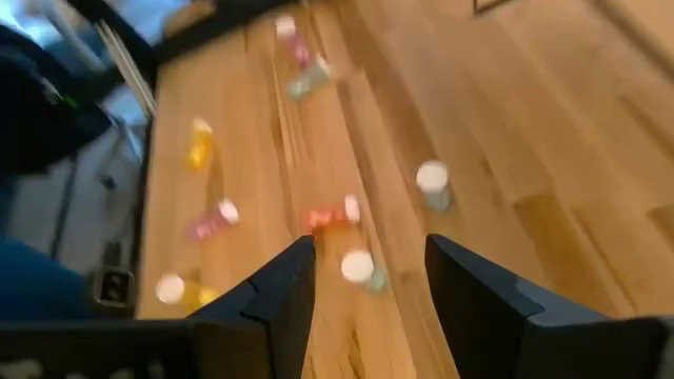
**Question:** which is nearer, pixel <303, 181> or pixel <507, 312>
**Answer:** pixel <507, 312>

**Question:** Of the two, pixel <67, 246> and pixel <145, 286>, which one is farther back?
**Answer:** pixel <67, 246>

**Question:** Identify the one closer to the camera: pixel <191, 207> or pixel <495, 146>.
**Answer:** pixel <495, 146>

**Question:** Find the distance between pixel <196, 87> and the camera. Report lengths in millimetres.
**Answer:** 576

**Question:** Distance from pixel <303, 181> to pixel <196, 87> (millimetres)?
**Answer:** 304

